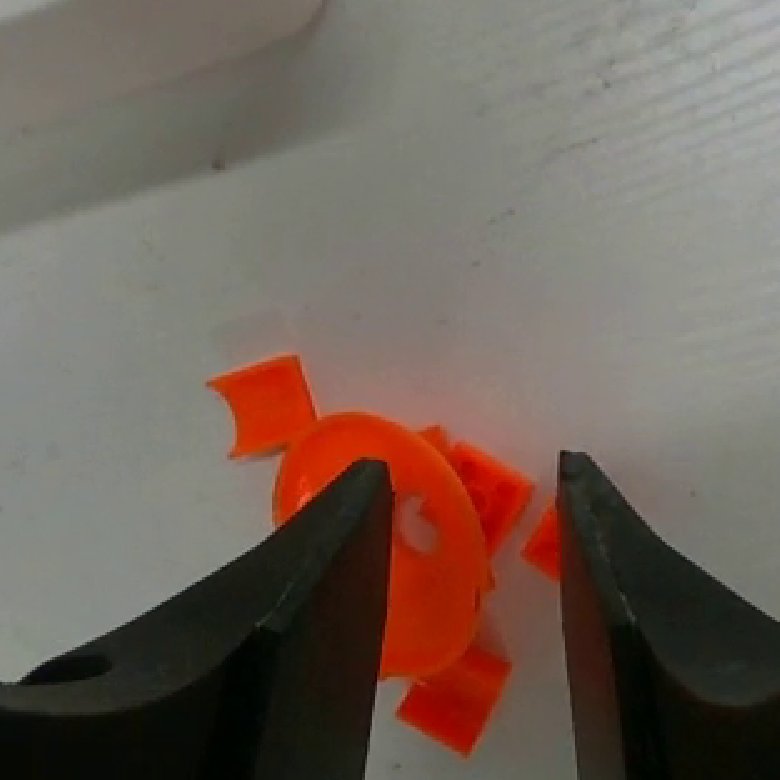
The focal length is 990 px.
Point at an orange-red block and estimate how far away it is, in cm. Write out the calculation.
Position in the image: (448, 706)
Edge pixels: (432, 736), (478, 645)
Size in pixels = √((478 − 432)² + (736 − 645)²) = 102 px
Physical size ≈ 2.0 cm
Distance = focal length × physical size ÷ size in pixels = 990 × 2.0 ÷ 102 = 19.4 cm
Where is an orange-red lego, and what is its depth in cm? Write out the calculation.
Position in the image: (266, 393)
Edge pixels: (252, 368), (278, 449)
Size in pixels = √((278 − 252)² + (449 − 368)²) = 85 px
Physical size ≈ 1.7 cm
Distance = focal length × physical size ÷ size in pixels = 990 × 1.7 ÷ 85 = 19.8 cm
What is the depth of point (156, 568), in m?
0.203
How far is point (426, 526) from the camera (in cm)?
17.0
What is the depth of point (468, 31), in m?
0.179
